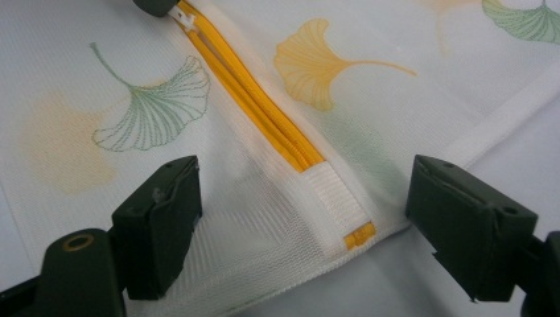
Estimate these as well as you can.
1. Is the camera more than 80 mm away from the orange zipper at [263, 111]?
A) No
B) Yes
B
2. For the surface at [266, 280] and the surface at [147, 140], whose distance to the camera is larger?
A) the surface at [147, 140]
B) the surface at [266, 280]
A
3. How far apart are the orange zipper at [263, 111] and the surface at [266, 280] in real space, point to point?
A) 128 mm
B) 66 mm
B
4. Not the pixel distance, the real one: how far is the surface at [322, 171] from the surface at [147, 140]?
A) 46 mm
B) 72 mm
B
